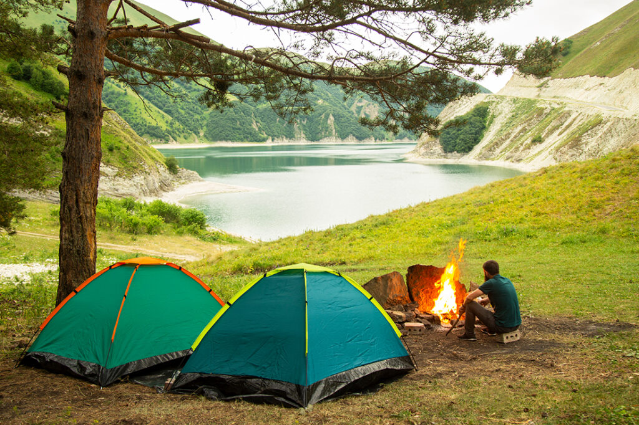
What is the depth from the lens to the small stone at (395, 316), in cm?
687.9
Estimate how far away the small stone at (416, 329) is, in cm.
651.2
